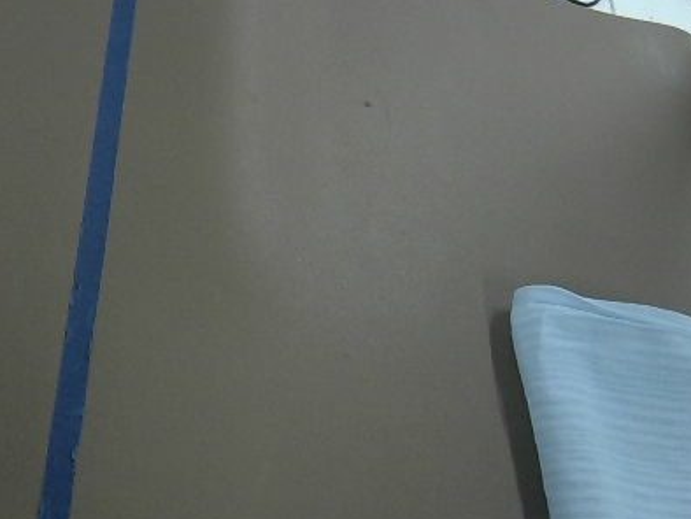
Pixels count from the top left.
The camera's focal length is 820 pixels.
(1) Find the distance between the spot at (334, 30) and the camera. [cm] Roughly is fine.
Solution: 42 centimetres.
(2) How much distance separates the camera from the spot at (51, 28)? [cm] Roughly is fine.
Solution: 35 centimetres.
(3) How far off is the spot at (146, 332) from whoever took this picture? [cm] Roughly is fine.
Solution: 30 centimetres.
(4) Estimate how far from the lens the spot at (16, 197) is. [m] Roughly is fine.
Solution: 0.31 metres.
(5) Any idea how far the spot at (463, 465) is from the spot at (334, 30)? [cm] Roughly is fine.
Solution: 22 centimetres.
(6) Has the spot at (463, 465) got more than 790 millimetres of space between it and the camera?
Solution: Nope.
